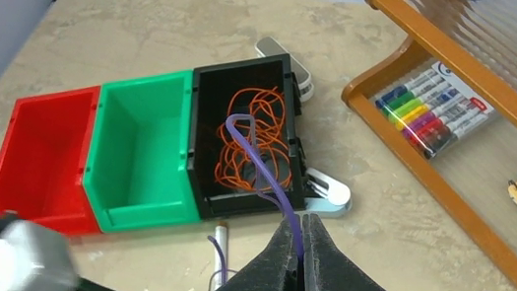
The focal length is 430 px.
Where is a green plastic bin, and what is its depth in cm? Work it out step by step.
Pixel: (136, 181)
Edge pixels: (135, 78), (143, 227)
Size in the image = √((143 - 135)² + (227 - 78)²) = 149 px
Actual size ≈ 18.4 cm
Depth = focal length · actual size / size in the image = 430 · 18.4 / 149 = 53.1 cm
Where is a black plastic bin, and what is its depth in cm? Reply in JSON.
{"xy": [223, 201], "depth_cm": 47.5}
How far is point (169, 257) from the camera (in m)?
0.503
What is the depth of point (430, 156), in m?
0.471
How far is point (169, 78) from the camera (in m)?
0.522
